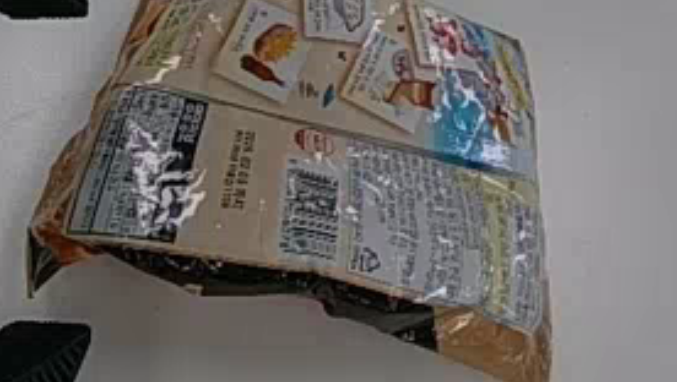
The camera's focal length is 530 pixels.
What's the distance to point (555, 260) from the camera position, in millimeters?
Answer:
256 millimeters.
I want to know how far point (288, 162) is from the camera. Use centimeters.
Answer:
18.1 centimeters.
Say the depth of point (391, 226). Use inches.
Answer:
7.3 inches.
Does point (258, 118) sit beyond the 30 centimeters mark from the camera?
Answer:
Nope.
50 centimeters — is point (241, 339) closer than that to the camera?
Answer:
Yep.
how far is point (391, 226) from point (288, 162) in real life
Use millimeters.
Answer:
41 millimeters.
